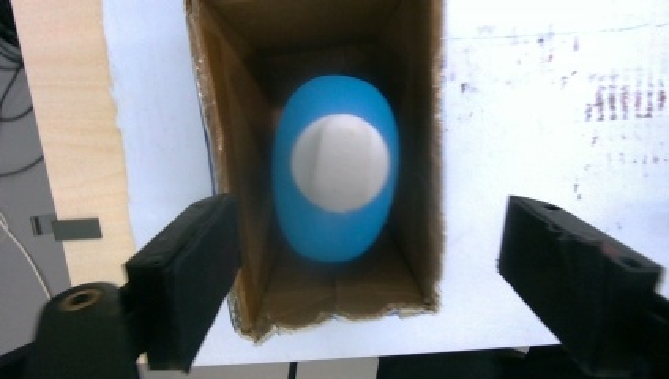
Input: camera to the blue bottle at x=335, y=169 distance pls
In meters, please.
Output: 0.109 meters.
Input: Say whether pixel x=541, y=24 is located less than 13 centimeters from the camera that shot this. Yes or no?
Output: No.
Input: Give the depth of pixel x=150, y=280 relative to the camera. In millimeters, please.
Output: 63 millimeters.
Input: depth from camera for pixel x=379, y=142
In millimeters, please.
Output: 112 millimeters.
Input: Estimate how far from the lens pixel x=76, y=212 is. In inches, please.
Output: 12.6 inches.
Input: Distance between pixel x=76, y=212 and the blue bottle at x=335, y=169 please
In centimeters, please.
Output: 32.4 centimeters.
